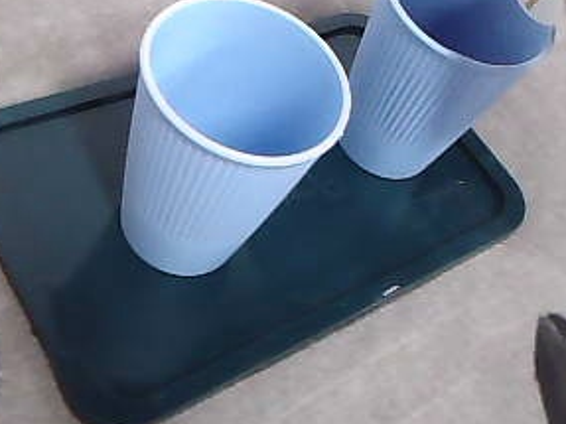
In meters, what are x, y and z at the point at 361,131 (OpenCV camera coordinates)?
(0.040, -0.041, 0.453)

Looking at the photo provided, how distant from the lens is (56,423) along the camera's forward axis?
36.2cm

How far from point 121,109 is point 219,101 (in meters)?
0.077

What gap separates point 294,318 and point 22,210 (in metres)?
0.132

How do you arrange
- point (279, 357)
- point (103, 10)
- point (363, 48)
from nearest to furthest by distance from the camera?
point (279, 357)
point (363, 48)
point (103, 10)

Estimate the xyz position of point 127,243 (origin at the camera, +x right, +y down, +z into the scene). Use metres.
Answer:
(-0.071, 0.014, 0.407)

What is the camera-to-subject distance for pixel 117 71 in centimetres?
46.2

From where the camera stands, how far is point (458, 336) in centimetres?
44.3

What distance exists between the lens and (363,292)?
0.432 metres

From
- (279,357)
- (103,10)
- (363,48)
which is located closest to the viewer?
(279,357)

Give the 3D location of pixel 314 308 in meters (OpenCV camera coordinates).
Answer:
(0.015, 0.045, 0.422)

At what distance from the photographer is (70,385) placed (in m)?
0.364

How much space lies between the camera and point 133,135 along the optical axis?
1.166 feet

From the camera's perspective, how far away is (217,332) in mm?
400

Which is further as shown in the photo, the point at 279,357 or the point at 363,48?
the point at 363,48

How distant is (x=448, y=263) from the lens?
1.497 feet

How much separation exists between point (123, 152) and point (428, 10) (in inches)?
6.66

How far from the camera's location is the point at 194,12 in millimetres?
353

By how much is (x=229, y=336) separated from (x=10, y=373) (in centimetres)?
9.3

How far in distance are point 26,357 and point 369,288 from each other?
16.1 cm

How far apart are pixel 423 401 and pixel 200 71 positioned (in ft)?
0.592

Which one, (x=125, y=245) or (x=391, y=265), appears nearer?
(x=125, y=245)
